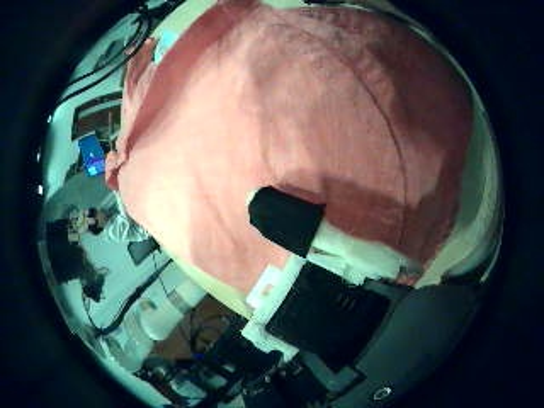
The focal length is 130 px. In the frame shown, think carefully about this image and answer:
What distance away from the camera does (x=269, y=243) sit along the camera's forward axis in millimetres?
84

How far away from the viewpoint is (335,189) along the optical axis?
5.0 cm

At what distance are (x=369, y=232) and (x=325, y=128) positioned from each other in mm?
50

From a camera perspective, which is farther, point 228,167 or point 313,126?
point 228,167

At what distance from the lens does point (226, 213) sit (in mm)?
90

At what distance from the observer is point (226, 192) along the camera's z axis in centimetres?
8.1

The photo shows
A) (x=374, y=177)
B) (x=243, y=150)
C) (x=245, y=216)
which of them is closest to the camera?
(x=374, y=177)

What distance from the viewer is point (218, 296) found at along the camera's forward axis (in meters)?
0.272

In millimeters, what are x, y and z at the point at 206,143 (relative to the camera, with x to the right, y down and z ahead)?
(-38, -36, 71)

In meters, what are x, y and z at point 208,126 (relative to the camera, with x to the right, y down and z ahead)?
(-0.035, -0.044, 0.065)

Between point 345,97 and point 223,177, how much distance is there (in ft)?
0.245

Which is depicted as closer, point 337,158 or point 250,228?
point 337,158

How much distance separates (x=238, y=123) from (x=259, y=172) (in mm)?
27

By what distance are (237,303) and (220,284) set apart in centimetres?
6.3

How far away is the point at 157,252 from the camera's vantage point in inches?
63.71

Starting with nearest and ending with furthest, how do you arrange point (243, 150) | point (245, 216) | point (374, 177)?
point (374, 177) → point (243, 150) → point (245, 216)

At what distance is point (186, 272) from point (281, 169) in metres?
0.504

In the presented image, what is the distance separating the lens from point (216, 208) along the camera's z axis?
93mm

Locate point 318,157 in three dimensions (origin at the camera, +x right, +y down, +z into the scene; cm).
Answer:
(2.1, -1.8, 4.8)

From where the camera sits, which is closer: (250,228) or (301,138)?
(301,138)

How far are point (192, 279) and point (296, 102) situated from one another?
52.1 cm

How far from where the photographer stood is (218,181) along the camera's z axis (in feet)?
0.263

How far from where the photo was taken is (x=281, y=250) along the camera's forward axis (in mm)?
81
